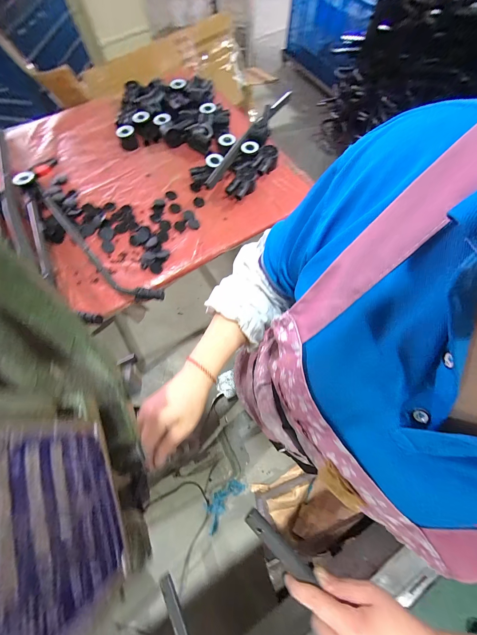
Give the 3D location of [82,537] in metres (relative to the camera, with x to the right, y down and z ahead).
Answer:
(-0.064, 0.090, 0.102)

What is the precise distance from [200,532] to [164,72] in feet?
6.702

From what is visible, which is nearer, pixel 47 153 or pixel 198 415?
pixel 198 415

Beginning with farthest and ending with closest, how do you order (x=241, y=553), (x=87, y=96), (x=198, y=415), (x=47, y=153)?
(x=241, y=553), (x=87, y=96), (x=47, y=153), (x=198, y=415)

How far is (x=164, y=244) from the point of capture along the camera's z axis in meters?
0.687

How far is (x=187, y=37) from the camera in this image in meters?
1.014

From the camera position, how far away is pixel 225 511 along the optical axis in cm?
114.0

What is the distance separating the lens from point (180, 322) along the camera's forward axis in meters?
1.514

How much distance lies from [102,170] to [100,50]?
129.0 cm

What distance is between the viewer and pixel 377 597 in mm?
257

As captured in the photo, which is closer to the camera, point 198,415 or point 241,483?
point 198,415

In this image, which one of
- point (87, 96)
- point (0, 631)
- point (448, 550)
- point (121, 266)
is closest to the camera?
point (0, 631)

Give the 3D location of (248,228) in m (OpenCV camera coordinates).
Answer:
(0.029, -0.257, 0.712)

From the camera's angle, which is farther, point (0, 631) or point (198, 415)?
point (198, 415)

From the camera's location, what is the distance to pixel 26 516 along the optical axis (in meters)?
0.083

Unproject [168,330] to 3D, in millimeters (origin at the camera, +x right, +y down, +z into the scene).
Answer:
(-417, 76, 1481)

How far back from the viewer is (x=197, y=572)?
108.7 centimetres

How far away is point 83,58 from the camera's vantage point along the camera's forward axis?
177.9cm

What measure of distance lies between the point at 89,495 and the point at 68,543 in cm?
2.1

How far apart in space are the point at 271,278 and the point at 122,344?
1.200 m

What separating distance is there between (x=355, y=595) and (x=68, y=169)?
1.147 m

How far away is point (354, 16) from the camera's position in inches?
71.44

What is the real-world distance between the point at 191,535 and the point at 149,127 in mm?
1621
